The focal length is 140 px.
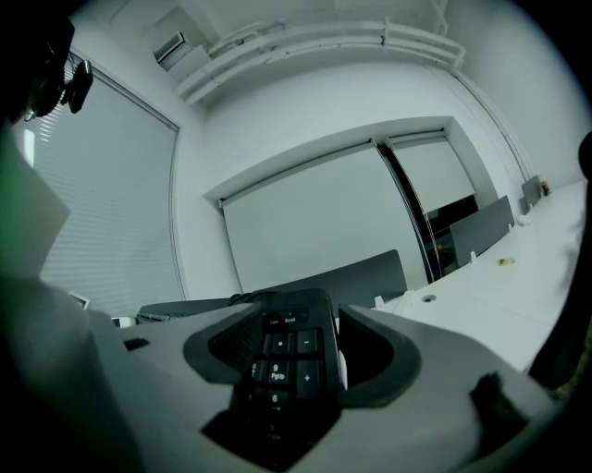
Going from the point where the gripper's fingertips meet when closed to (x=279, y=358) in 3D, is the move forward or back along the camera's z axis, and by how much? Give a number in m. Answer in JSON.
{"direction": "back", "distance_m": 0.020}

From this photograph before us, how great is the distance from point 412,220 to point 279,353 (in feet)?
3.381

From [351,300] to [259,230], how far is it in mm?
721

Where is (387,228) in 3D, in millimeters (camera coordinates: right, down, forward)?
(552, -55, 782)

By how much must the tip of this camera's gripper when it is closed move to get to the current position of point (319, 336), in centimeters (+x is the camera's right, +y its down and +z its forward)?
(2.4, 2.5, -1.1)

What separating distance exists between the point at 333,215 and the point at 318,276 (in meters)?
0.401

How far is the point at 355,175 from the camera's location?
2.756ft

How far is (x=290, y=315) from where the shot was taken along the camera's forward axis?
0.361 ft

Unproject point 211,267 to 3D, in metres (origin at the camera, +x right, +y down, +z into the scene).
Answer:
(-0.568, 0.197, 0.821)

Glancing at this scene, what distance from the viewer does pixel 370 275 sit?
60.8cm

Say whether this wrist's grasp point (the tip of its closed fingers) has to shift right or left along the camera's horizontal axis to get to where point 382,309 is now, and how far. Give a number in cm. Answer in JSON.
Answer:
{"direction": "right", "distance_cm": 40.2}

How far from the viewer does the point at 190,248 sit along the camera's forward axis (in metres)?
0.703

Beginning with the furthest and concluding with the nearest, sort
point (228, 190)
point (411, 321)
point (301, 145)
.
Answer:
1. point (228, 190)
2. point (301, 145)
3. point (411, 321)

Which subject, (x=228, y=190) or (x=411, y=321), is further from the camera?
(x=228, y=190)

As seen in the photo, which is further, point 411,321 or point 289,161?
point 289,161

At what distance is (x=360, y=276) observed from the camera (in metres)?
0.618

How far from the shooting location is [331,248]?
2.774ft

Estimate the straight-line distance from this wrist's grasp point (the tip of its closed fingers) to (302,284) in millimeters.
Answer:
599

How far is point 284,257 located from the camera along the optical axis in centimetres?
90.4

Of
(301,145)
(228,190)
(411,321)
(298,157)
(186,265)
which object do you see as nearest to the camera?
(411,321)

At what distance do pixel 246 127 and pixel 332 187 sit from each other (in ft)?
2.741

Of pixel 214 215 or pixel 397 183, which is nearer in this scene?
pixel 397 183

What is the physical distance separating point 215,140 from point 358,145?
116.7 centimetres

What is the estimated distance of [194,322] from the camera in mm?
61

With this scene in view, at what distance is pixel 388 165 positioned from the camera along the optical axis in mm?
815

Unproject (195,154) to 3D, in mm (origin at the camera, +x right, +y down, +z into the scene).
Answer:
(-857, -694, 915)

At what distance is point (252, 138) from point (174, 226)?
31.20 inches
